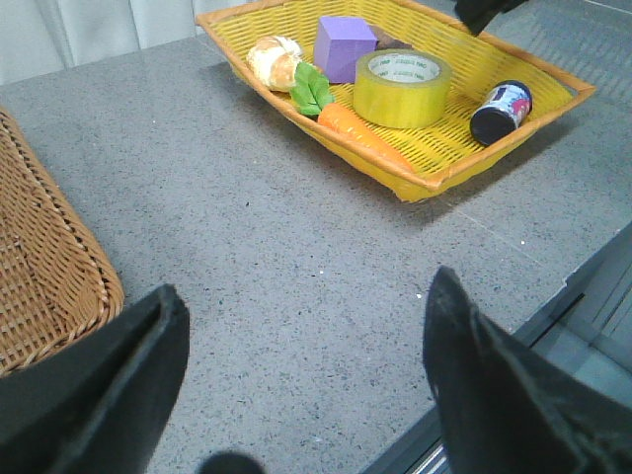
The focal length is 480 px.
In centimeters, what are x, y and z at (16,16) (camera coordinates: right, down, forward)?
(-36.4, -24.1, 59.0)

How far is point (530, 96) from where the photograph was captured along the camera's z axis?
536mm

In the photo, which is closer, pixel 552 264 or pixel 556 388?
pixel 556 388

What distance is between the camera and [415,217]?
452 mm

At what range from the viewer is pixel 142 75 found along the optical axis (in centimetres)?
65.6

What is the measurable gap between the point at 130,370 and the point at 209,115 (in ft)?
1.75

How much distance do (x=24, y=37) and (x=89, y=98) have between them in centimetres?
11.3

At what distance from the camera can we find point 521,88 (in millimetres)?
534

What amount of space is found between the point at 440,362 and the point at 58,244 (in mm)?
319

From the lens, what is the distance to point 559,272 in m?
0.41

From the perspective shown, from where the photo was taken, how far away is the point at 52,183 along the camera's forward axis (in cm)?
37.1

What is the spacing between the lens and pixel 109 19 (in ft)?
2.21

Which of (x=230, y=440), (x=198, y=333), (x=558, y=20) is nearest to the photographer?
(x=230, y=440)

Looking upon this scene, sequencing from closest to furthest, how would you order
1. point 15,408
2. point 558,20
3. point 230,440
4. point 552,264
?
point 15,408
point 230,440
point 552,264
point 558,20

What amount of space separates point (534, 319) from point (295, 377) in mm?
190

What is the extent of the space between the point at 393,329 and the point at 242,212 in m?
0.18

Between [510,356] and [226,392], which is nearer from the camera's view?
[510,356]

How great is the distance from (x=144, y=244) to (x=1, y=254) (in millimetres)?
106

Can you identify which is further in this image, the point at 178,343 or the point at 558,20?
the point at 558,20

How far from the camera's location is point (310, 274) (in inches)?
15.74

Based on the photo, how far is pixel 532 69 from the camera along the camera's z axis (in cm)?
56.4

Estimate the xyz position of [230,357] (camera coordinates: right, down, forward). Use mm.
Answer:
(-60, 100, 340)

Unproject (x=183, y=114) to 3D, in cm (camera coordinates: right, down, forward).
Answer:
(-16.1, -12.2, 58.4)
